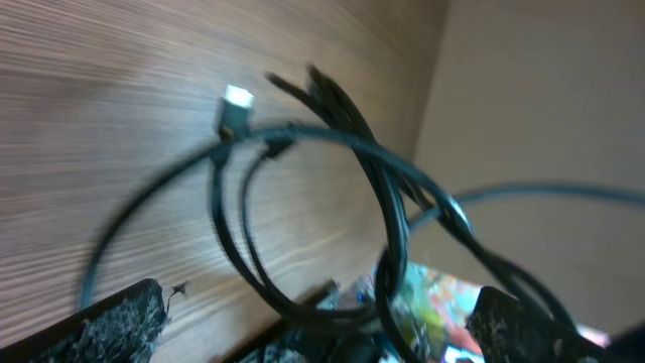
In this image, the depth of point [106, 144] is roughly 25 centimeters.
In this image, the depth of point [38, 179] is roughly 22 centimeters.
For point [601, 269] versus point [194, 216], closer to the camera is point [194, 216].
